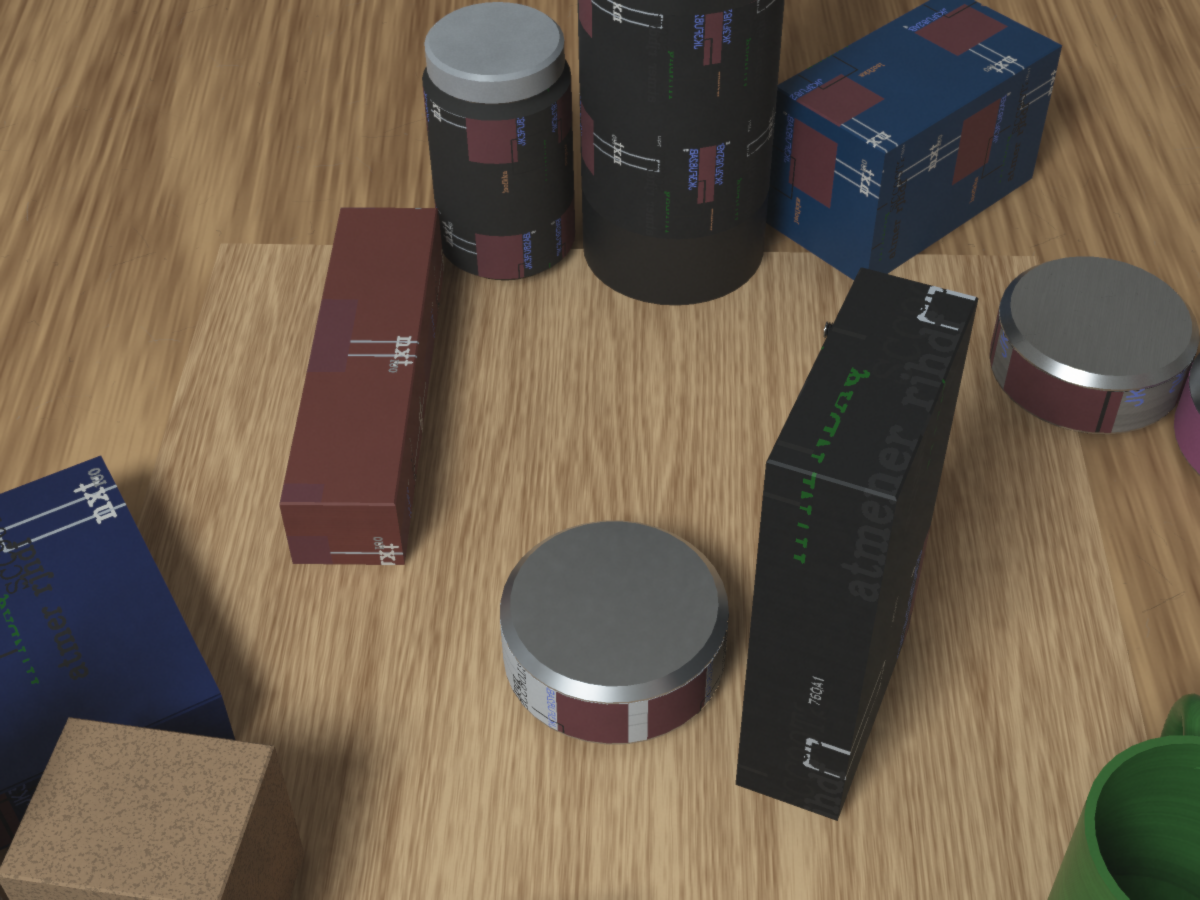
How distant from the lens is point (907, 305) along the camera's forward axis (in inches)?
20.20

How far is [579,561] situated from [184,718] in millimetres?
154

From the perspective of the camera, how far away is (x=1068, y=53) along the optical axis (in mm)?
915

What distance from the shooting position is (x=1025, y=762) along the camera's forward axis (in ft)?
1.97

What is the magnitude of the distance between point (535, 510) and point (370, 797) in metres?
0.15

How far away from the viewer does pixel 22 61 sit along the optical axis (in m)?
0.92

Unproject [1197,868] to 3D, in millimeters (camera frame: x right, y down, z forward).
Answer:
(199, 139, 549)

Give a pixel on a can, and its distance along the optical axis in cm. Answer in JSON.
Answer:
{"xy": [1093, 345], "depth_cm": 70.0}

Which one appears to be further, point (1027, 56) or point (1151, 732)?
point (1027, 56)

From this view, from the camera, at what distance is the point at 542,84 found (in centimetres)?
71.1

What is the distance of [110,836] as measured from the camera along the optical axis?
0.50 meters

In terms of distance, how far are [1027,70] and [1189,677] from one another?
29.9cm

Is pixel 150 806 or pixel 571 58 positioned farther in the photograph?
pixel 571 58

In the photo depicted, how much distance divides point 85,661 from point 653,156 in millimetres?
314

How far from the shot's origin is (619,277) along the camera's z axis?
77.1 centimetres

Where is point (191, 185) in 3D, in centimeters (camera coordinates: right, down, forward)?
(-20.8, -13.5, 84.1)

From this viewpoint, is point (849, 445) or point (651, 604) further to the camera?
point (651, 604)

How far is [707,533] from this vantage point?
67.7cm
